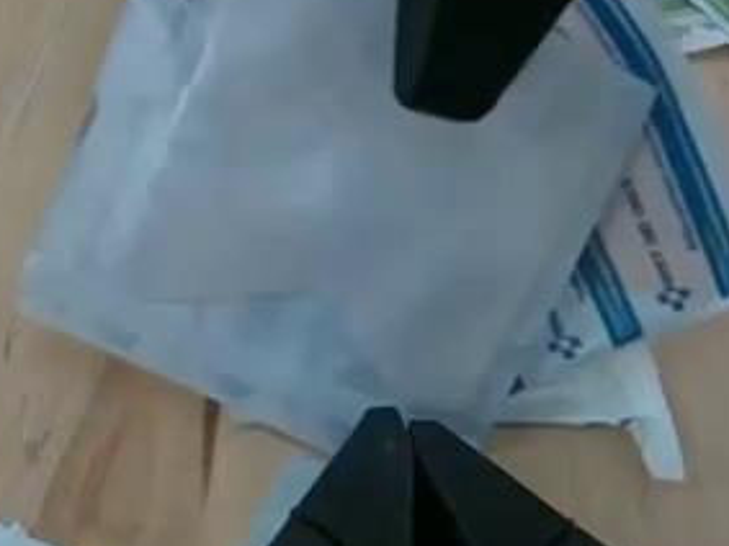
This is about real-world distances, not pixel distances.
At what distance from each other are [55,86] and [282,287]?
0.07 m

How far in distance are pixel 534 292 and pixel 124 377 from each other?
5.8cm

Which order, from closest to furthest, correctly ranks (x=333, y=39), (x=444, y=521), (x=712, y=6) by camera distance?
1. (x=444, y=521)
2. (x=333, y=39)
3. (x=712, y=6)

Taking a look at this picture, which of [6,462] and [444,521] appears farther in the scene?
[6,462]

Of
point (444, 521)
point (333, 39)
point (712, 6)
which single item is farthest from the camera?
point (712, 6)

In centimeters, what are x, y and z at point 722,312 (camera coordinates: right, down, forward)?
(5.5, 0.6, 13.0)

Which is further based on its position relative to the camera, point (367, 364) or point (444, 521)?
point (367, 364)

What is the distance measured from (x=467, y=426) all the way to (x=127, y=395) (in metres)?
0.05

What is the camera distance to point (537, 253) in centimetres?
11.6

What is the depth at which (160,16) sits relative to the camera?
0.11 meters

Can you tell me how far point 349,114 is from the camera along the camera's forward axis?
106mm

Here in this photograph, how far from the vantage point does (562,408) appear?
0.386 ft

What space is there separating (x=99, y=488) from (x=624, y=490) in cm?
6.9

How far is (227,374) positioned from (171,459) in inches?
0.53

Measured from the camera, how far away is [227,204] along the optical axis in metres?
0.11

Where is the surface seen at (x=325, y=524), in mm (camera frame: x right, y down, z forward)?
(-4, 23, 74)

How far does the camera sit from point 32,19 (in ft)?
0.51

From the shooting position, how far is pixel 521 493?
0.08m

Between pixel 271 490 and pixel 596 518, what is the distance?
0.140 feet

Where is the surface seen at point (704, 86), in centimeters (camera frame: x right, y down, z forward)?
(6.5, -3.5, 16.2)

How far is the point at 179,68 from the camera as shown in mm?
106

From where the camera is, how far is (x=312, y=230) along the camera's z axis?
111mm
